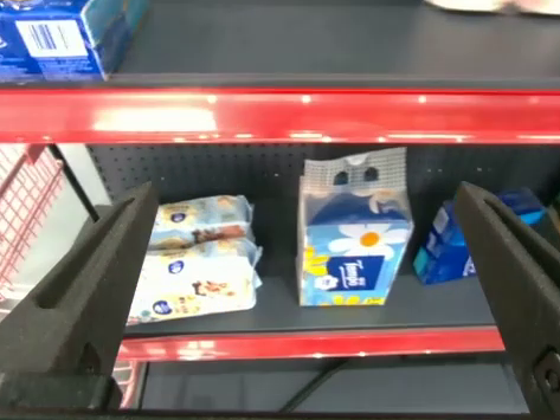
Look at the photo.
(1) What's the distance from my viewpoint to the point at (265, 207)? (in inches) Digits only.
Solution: 30
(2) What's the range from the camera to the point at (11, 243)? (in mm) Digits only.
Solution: 558
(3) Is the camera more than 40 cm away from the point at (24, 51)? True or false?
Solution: false
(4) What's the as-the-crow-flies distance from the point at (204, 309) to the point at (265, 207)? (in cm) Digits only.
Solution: 25
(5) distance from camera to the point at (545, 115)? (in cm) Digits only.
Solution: 30
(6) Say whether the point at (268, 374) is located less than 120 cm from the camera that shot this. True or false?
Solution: true
